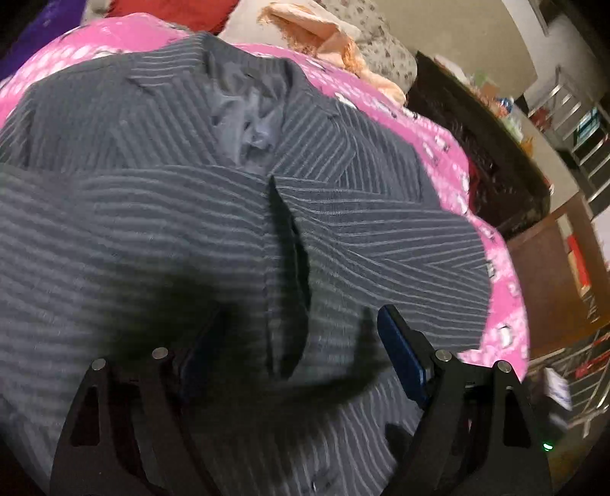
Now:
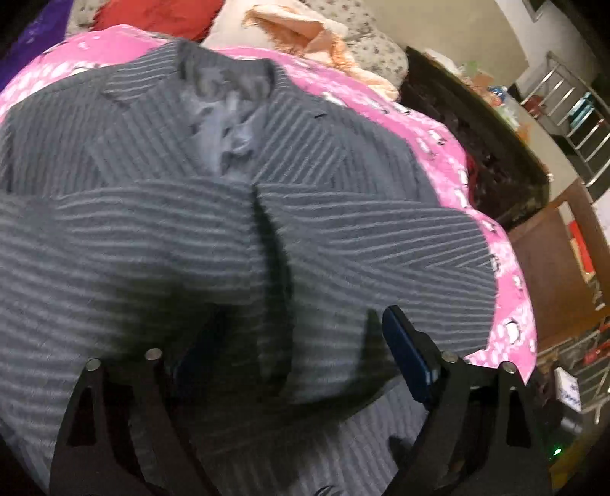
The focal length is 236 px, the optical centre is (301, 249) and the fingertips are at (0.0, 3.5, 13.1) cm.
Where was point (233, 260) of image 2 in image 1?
[249, 245]
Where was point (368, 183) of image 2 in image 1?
[375, 183]
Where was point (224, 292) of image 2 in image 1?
[239, 275]
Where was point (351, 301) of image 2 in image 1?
[360, 290]
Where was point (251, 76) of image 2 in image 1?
[270, 73]
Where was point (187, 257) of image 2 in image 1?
[205, 240]
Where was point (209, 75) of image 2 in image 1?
[231, 70]
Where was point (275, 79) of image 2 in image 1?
[294, 78]
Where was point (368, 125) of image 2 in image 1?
[377, 128]
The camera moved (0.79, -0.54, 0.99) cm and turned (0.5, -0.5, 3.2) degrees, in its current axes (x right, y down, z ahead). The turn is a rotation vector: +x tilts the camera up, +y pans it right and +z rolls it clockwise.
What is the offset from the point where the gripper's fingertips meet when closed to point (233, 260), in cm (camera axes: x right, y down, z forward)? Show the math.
Match in image 1: (249, 245)
Lens distortion: small
With the camera's turn undone = (249, 245) rotated by (-0.5, 0.5, -3.2) degrees = (251, 250)
Disparity in x = 251 − 233 = 18 px
Pixels from centre = 251 − 301 = -50 px
Depth = (focal length × move right − pixels from centre × move ahead) / disparity = (236 × 0.79 − (-50) × 0.99) / 18 = (186.44 − (-49.5)) / 18 = 235.94 / 18 = 13.1 cm
Right of the camera = (x − centre x) × depth / focal length = (233 − 301) × 13.1 / 236 = -3.8 cm
Down from the camera = (y − centre y) × depth / focal length = (260 − 249) × 13.1 / 236 = 0.6 cm
Offset = (right, down, depth) − fingertips = (-3.8, 0.6, 13.1) − (0.0, 3.5, 13.1) = (-3.8, -2.9, 0.0) cm
Between the fingers? no
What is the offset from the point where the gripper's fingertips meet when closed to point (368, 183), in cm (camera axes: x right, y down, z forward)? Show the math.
Match in image 1: (375, 183)
Lens distortion: small
With the camera's turn undone = (375, 183) rotated by (-0.5, 0.5, -3.2) degrees = (373, 181)
Disparity in x = 373 − 368 = 5 px, too small to triangulate
Depth by eye ≈ 19.4 cm
Right of the camera ≈ 5.8 cm
Down from the camera ≈ -5.8 cm
Offset = (right, down, depth) − fingertips = (5.8, -5.8, 19.4) − (0.0, 3.5, 13.1) = (5.8, -9.3, 6.3) cm
Between the fingers? no
